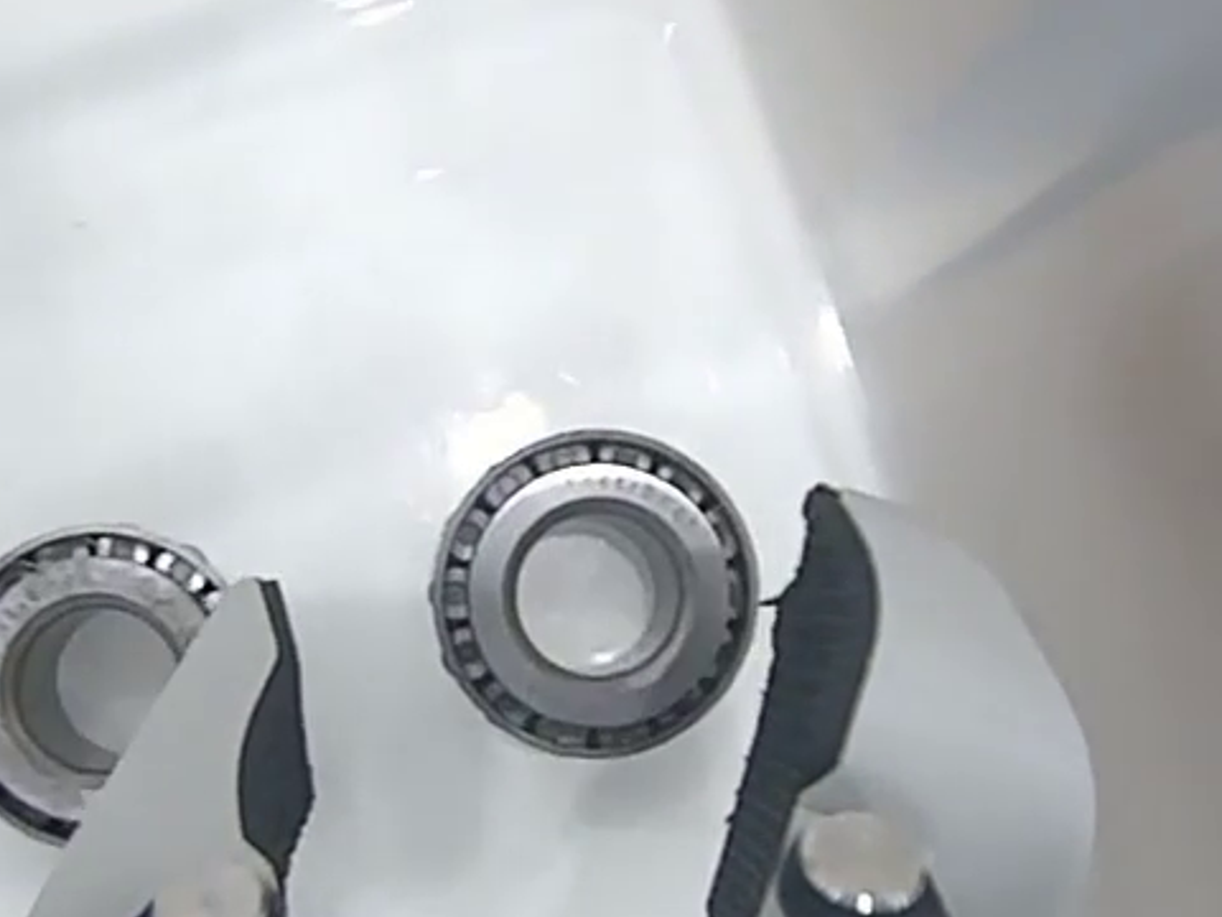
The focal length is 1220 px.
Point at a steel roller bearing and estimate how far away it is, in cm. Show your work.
Location: (591, 589)
Edge pixels: (591, 431), (591, 757)
Apparent span = 757 − 431 = 326 px
Physical span ≈ 3.9 cm
Depth = focal length × physical span ÷ apparent span = 1220 × 3.9 ÷ 326 = 14.6 cm
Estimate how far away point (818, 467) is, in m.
0.157
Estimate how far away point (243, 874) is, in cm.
8.9
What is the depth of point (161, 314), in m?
0.157
